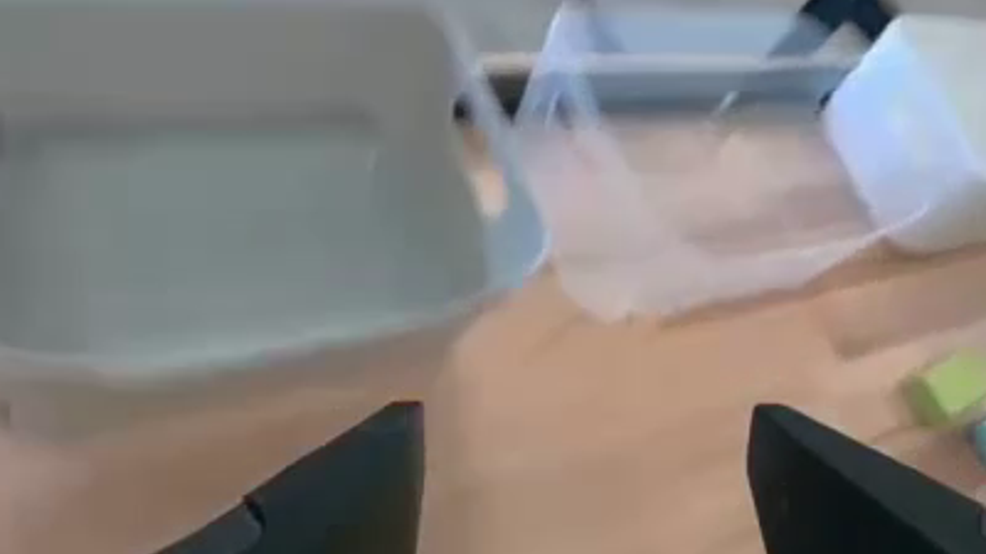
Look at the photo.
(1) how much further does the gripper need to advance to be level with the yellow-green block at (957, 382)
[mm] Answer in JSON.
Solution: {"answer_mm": 319}
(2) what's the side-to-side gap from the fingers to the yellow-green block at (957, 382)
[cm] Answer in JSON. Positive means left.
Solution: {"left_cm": -23.6}
